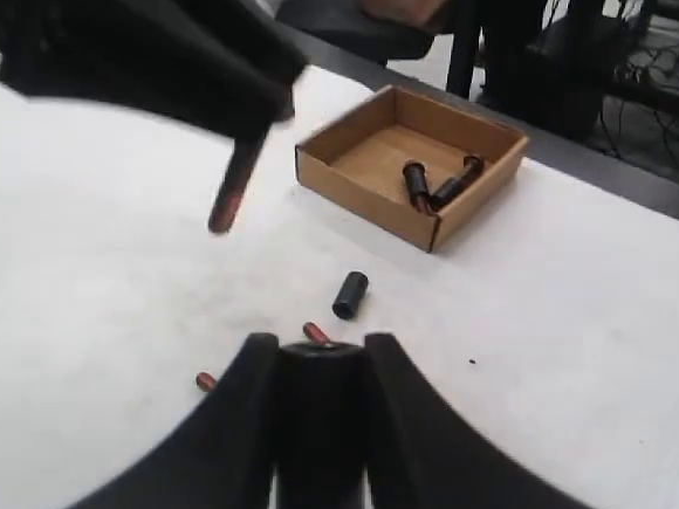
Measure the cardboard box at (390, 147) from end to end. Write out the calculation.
Physical size ≈ 16.0 cm
Edges: (338, 119), (487, 199)
Apparent size = √((487 − 338)² + (199 − 119)²) = 169 px
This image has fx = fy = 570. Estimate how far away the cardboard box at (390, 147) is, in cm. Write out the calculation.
Distance = focal length × physical size ÷ apparent size = 570 × 16.0 ÷ 169 = 54.0 cm
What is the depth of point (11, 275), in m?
0.447
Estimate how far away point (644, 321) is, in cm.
41.4
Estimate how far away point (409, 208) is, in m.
0.455
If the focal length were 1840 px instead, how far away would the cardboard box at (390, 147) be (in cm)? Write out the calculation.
Distance = focal length × physical size ÷ apparent size = 1840 × 16.0 ÷ 169 = 174.2 cm
